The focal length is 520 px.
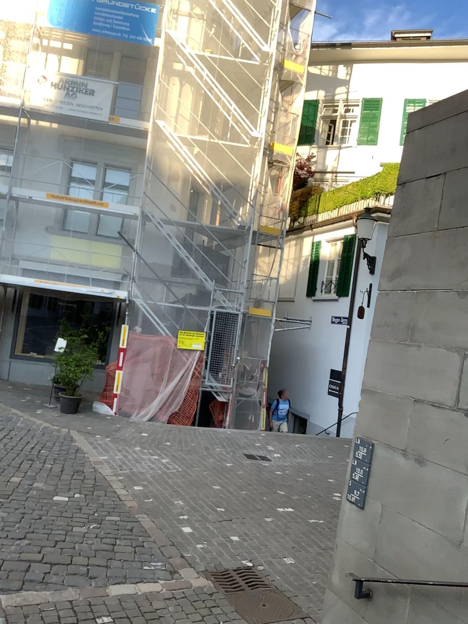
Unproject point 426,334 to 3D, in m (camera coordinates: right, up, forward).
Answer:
(0.97, -0.14, 2.60)

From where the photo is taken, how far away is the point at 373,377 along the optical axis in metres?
2.89

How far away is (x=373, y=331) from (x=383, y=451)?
0.65 m

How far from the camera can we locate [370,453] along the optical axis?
281 cm

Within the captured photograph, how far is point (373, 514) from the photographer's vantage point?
2707 millimetres

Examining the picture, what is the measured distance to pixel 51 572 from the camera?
13.9 ft

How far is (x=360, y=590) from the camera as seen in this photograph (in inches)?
107

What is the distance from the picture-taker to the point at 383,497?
266cm

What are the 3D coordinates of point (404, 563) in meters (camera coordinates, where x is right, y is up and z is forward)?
(0.81, -1.22, 2.46)

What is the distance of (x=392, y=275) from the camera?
9.53 ft

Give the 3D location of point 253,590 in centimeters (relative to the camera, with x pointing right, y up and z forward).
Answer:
(17, -243, 445)

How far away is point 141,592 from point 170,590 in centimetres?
25

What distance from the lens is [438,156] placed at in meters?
2.74

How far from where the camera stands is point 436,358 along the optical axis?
8.27 ft
